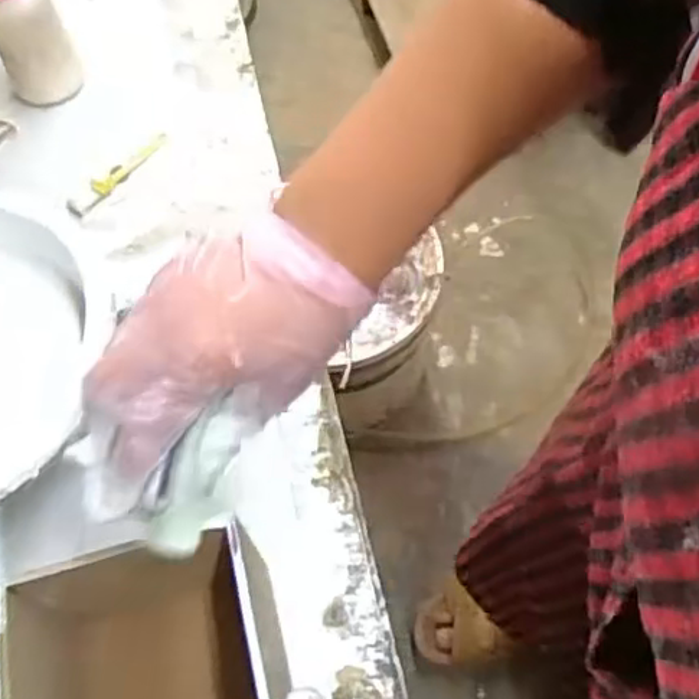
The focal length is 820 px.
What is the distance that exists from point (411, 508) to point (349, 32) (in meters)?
1.109

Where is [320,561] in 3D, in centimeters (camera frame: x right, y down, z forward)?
(-1.7, 12.2, 49.4)

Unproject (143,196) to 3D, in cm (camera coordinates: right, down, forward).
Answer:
(-16.3, -12.2, 64.4)

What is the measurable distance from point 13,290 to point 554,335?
37.18 inches

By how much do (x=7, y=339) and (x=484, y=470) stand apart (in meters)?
0.832

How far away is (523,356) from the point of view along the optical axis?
1.317 metres

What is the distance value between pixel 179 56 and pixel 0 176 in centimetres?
19.1

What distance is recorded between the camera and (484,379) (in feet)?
4.301

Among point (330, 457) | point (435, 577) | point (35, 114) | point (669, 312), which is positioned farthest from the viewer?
point (435, 577)

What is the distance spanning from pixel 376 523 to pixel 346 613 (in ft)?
2.504

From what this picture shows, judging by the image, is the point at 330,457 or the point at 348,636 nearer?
the point at 348,636

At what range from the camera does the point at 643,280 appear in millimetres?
219

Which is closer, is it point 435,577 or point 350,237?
point 350,237

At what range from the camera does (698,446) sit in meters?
0.198

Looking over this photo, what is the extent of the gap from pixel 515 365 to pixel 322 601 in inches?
34.85

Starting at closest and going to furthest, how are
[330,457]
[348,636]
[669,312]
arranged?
1. [669,312]
2. [348,636]
3. [330,457]

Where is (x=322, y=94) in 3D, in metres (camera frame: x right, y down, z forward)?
(-0.056, -0.523, 1.648)

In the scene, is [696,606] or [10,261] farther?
[10,261]

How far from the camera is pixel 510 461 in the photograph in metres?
1.238

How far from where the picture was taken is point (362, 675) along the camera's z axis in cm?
46.6

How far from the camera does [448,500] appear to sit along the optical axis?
120.5cm

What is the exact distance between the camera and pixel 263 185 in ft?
2.092

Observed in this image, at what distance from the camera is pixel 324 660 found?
47.2 centimetres
